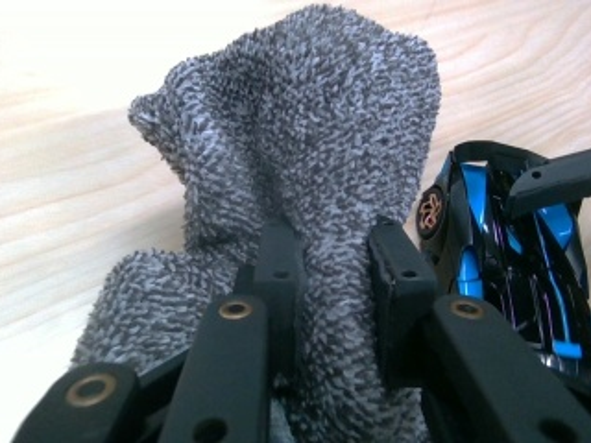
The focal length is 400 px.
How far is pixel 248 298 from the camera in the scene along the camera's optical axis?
0.209 ft

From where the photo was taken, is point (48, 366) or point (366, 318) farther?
point (48, 366)

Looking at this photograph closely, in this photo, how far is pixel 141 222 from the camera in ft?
0.492

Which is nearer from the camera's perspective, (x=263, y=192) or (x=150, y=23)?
(x=263, y=192)

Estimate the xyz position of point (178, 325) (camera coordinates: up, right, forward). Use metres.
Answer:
(-0.021, -0.024, 0.081)

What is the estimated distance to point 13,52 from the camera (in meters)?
0.166

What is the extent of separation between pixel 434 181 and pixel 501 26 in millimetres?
183

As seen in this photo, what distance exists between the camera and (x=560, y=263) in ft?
0.507

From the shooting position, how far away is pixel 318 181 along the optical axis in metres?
0.079

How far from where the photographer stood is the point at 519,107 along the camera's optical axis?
9.87 inches

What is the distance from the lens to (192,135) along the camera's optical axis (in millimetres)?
88

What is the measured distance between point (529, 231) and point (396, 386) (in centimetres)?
12.2

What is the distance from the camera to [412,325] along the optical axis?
0.065 m

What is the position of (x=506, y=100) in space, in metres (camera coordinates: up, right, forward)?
(0.076, 0.132, 0.251)

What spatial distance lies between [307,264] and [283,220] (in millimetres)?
13

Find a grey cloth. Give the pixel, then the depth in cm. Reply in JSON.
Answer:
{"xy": [305, 139], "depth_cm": 8.1}

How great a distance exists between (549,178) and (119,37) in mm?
193

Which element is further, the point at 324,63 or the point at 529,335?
the point at 529,335
